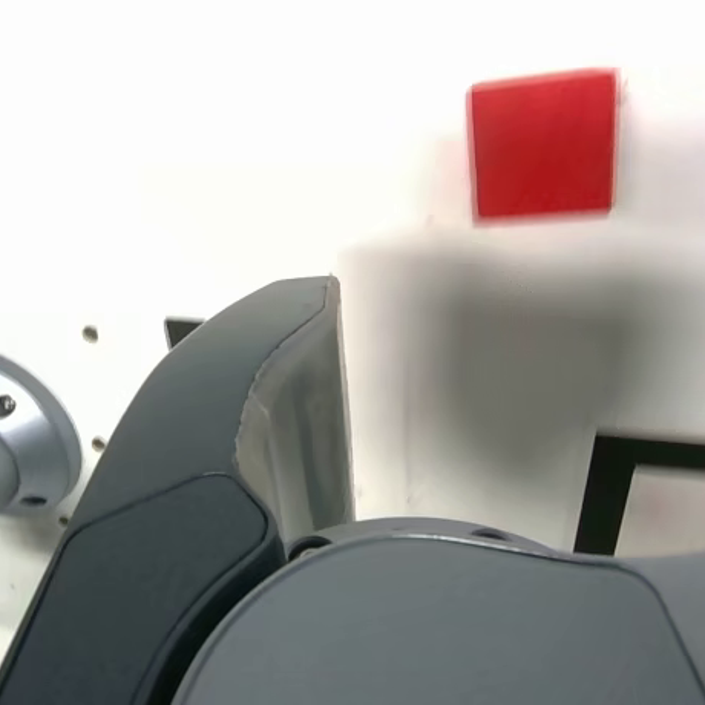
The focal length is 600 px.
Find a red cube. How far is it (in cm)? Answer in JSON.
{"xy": [543, 131], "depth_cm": 20.5}
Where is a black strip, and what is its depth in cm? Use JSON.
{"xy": [618, 455], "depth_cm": 25.4}
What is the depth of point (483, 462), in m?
0.270
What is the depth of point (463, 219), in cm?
22.4
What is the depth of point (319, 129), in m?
0.221
